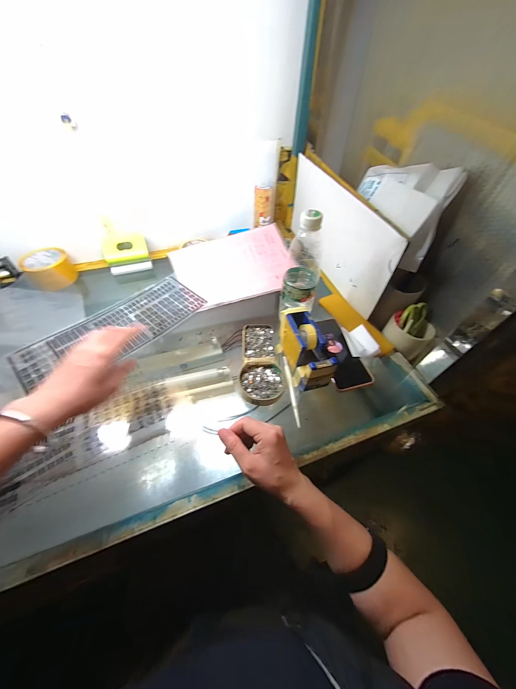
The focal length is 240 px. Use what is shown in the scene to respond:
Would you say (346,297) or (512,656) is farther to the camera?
(512,656)

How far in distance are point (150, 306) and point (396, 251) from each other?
50.8 cm

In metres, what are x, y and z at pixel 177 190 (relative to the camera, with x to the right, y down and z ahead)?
(-0.251, -0.478, 0.761)

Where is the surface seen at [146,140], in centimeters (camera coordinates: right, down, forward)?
(-30.6, -56.1, 67.3)

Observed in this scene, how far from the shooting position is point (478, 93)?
1.251ft

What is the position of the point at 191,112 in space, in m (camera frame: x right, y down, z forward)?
(-0.171, -0.600, 0.632)

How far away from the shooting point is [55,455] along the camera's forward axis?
1.169 ft

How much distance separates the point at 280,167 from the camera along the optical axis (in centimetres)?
67.3

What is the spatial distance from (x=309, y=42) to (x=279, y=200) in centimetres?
30.5

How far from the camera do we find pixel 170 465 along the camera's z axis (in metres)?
0.538

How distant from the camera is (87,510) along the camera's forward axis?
546 mm

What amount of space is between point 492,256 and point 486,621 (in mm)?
1149

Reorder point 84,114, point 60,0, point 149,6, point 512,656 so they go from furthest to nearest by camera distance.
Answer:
point 512,656, point 84,114, point 149,6, point 60,0

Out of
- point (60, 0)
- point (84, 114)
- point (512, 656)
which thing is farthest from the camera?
point (512, 656)

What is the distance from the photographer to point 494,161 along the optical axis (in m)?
0.375

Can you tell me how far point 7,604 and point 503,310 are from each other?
0.812 m

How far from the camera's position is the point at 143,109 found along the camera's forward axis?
2.043 ft

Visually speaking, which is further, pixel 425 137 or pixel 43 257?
pixel 43 257

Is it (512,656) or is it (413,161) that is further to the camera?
(512,656)

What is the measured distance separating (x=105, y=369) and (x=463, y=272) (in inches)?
23.56

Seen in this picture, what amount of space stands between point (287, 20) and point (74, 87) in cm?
50.2

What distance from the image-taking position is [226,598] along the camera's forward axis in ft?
1.660

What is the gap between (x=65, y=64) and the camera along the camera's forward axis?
52.3 cm
